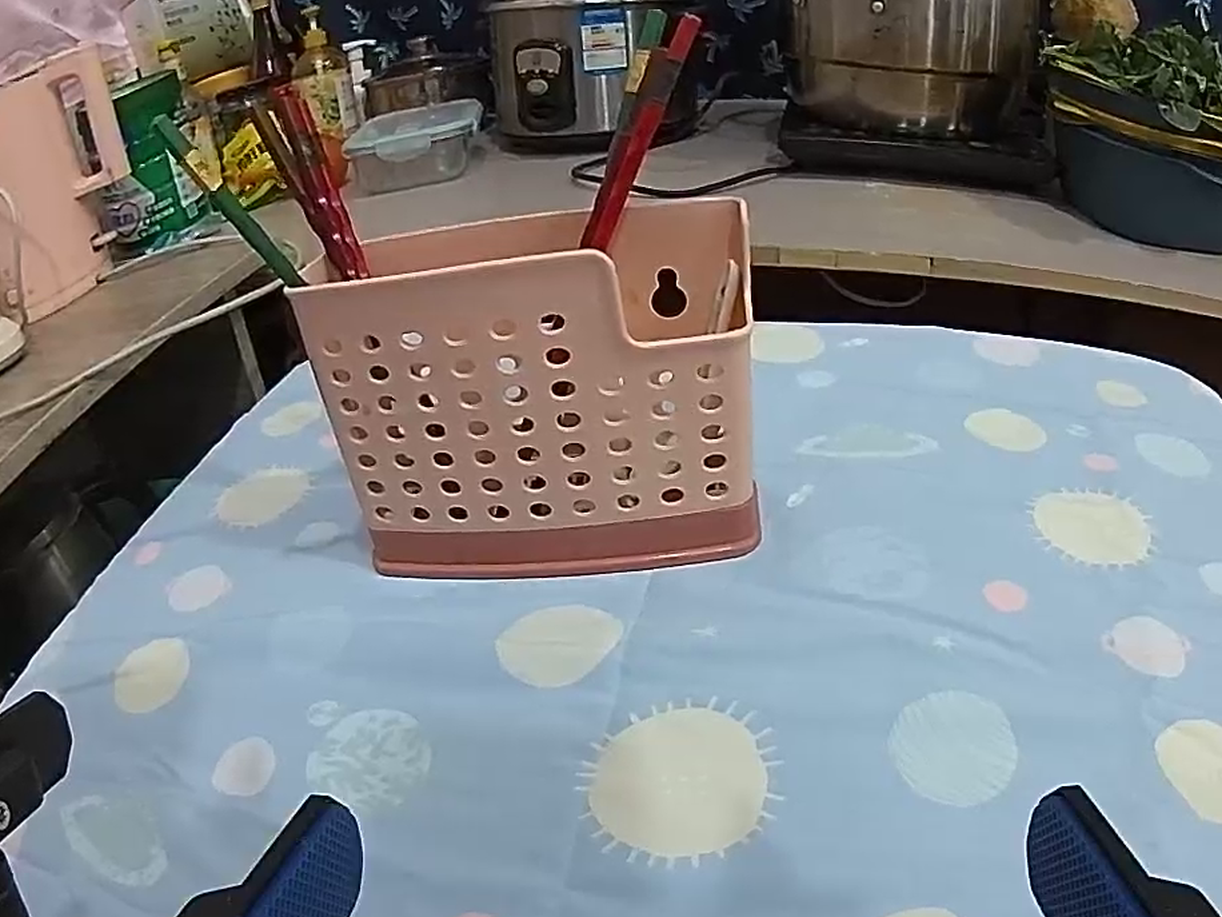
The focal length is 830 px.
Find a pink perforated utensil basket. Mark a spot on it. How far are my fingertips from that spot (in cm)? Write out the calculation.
Where the fingertips would meet: at (704, 802), depth ≈ 12.9 cm
Pink perforated utensil basket: at (539, 402), depth ≈ 31.9 cm
Ahead = object depth − fingertip depth = 31.9 − 12.9 = 19.0 cm
Right of the fingertips ≈ -6.3 cm
Down from the fingertips ≈ -10.4 cm
Straight-line distance = √(ahead² + right² + down²) = √(19.0² + (-6.3)² + (-10.4)²) = 22.6 cm
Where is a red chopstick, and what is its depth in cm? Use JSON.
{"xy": [665, 66], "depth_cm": 27.7}
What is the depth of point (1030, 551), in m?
0.362
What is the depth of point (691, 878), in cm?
25.5
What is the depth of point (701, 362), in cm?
31.4
